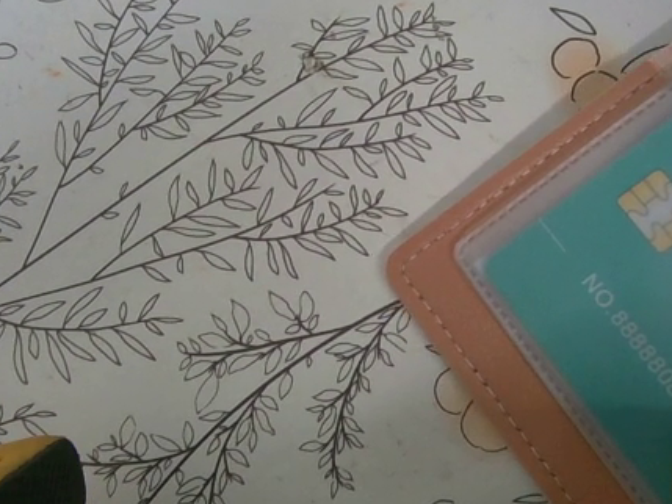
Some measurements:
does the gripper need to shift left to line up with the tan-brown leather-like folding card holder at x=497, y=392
no
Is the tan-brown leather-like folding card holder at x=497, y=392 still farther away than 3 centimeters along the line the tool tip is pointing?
no
